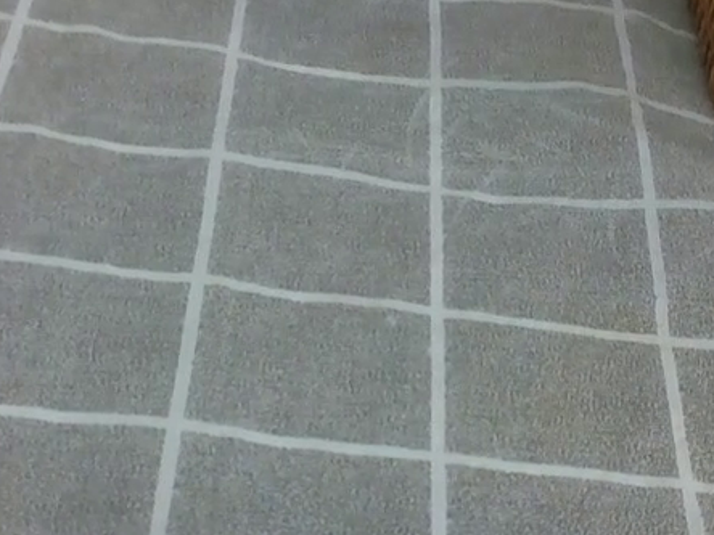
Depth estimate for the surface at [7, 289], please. 281 millimetres
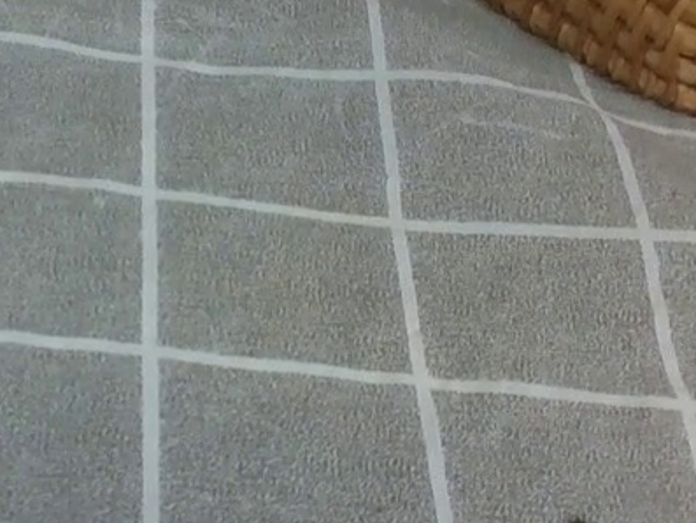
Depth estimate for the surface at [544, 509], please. 264 millimetres
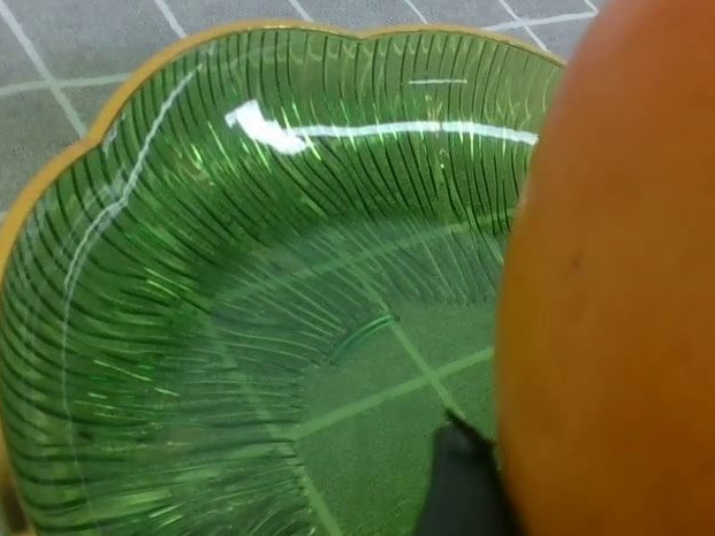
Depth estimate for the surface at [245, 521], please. 234 millimetres
